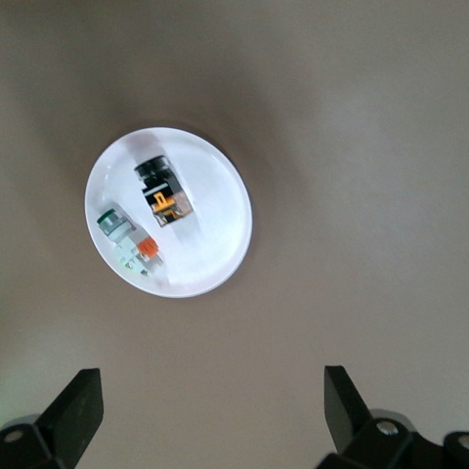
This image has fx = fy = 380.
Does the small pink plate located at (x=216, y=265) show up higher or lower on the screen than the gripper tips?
Higher.

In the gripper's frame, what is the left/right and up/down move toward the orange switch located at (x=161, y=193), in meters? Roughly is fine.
Left: 0.06 meters, then up: 0.08 meters.

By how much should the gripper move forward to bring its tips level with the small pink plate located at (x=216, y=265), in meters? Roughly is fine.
0.25 meters.

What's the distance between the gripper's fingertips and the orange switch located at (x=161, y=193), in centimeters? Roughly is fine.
24 centimeters.

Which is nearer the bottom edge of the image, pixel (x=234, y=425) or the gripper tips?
Pixel (x=234, y=425).

